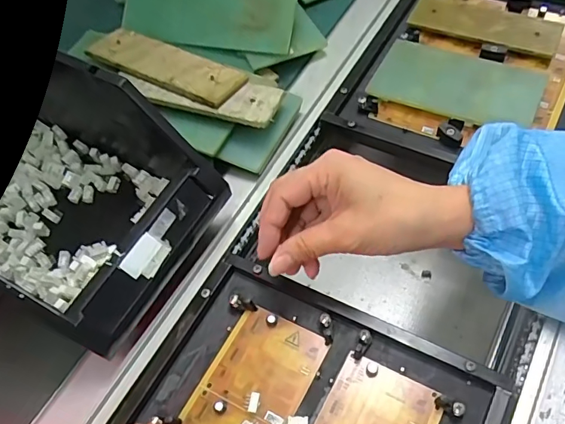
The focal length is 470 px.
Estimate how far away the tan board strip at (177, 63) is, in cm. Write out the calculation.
Opposite edges: (93, 43), (234, 94)
True size ≈ 13.6 cm
Apparent size = √((234 − 93)² + (94 − 43)²) = 150 px
Distance from the camera = focal length × true size / apparent size = 470 × 13.6 / 150 = 42.6 cm
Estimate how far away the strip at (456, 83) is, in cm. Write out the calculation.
Opposite edges: (376, 69), (539, 107)
True size ≈ 16.3 cm
Apparent size = √((539 − 376)² + (107 − 69)²) = 167 px
Distance from the camera = focal length × true size / apparent size = 470 × 16.3 / 167 = 45.9 cm
